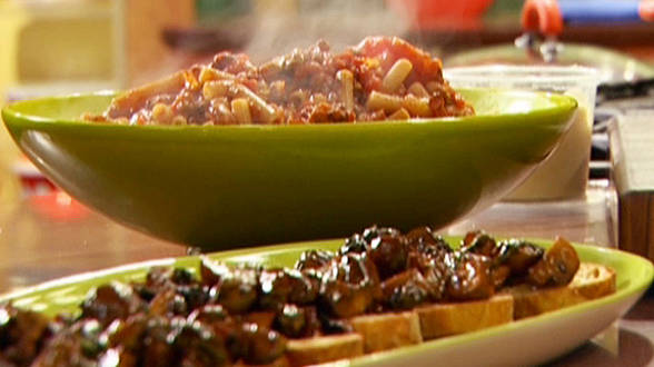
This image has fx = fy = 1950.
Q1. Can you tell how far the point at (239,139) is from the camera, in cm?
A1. 113.2cm

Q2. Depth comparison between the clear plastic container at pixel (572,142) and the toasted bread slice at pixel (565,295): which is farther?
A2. the clear plastic container

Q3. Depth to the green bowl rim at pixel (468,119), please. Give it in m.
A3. 1.151m

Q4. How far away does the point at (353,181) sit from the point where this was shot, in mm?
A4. 1152mm

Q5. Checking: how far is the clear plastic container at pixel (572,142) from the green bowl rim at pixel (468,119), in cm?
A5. 33.8cm

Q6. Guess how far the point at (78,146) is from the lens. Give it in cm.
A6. 116.4cm

